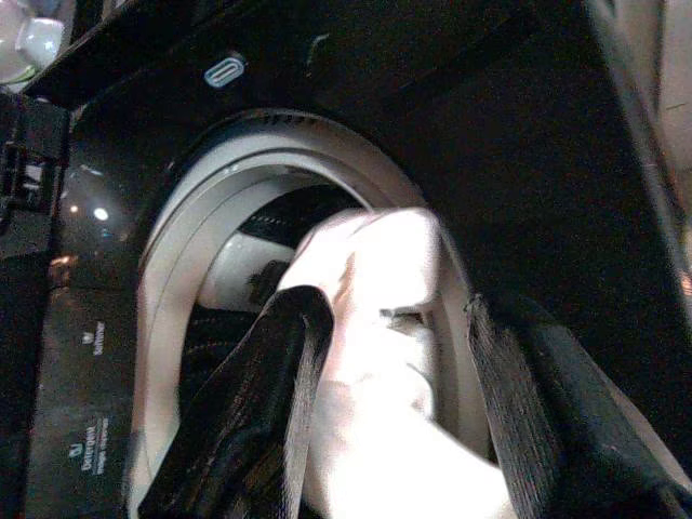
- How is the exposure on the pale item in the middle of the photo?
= It is overexposed, with its brightest parts washed out to white.
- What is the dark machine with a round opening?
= A washing machine
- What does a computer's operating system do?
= It manages the computer's hardware and lets other programs run.
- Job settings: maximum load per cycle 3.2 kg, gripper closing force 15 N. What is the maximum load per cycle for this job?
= 3.2 kg
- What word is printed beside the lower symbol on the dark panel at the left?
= Detergent
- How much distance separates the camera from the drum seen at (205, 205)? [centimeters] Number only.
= 48.1
